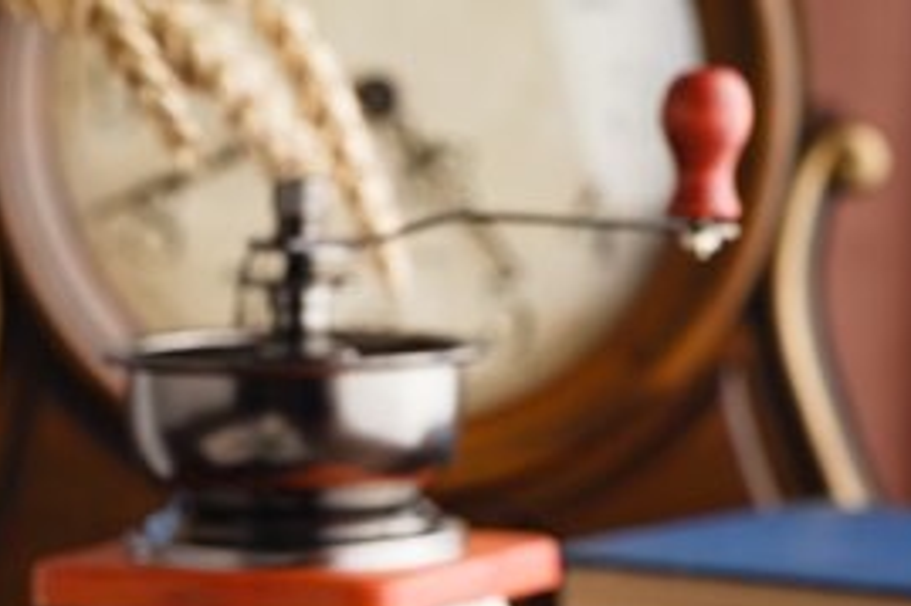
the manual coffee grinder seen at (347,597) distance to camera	100.7cm
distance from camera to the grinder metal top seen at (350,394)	101.0cm
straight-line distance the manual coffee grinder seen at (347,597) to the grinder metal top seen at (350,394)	4.4cm
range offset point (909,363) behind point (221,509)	22.7cm
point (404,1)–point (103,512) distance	15.6cm
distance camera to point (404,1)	122.9cm
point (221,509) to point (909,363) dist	29.8cm
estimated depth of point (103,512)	124.5cm
